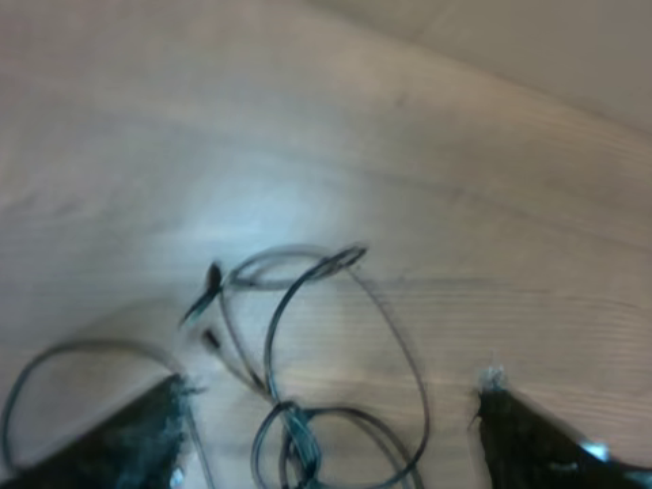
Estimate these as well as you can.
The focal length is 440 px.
How far is the spot at (83, 144) from the spot at (413, 288) (centimetres)?
Answer: 34.7
What distance is the spot at (87, 417) from the camera at (centimetres)?
Answer: 37.0
How far apart, point to point, are the spot at (510, 342) and the spot at (10, 277) (centimetres)?
Answer: 51.2
Am I right that the spot at (413, 288) is closer to the camera than the spot at (10, 277), or not?
Answer: No
How far is the spot at (83, 144) from me, looking through this camera (centimetres)?
Answer: 38.0
Determine whether the spot at (182, 91) or the spot at (643, 372) is closer to the camera.
Answer: spot at (182, 91)
